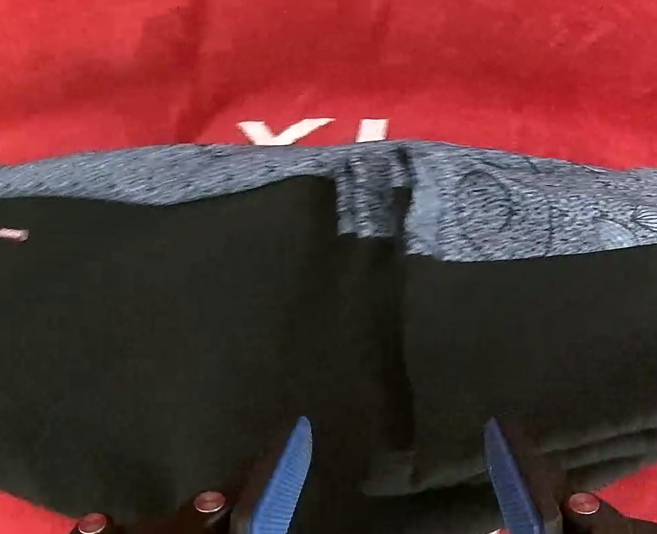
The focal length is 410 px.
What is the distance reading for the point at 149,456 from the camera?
0.502 feet

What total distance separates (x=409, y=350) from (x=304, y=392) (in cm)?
4.6

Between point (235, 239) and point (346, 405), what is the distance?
0.093 metres

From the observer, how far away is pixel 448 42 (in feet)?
0.714

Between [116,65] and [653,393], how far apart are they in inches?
13.64

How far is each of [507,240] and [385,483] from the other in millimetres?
112

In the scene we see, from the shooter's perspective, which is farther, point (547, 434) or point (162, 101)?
point (162, 101)

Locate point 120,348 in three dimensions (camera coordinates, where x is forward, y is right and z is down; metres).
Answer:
(0.176, -0.099, 0.034)

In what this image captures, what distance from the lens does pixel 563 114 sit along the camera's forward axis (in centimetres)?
25.3

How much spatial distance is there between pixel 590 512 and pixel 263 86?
0.903 ft

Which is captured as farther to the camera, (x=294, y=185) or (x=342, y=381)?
(x=294, y=185)

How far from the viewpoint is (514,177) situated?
0.176 meters

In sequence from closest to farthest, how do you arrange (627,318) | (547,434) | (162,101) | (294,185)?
1. (547,434)
2. (627,318)
3. (294,185)
4. (162,101)

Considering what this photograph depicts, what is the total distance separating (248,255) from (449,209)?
0.300 ft

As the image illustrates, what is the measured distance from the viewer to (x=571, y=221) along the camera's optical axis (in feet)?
0.547

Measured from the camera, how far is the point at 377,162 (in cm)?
18.7

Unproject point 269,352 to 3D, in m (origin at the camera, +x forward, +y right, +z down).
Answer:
(0.170, -0.025, 0.035)

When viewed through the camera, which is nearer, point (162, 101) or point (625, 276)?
point (625, 276)

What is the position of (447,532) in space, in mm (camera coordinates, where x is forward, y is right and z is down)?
(128, 42, 100)

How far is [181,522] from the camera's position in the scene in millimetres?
66

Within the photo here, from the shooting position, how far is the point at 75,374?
16.9cm

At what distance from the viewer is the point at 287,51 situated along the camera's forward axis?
23.1 centimetres

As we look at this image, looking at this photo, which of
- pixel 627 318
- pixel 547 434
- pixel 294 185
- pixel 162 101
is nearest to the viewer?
pixel 547 434
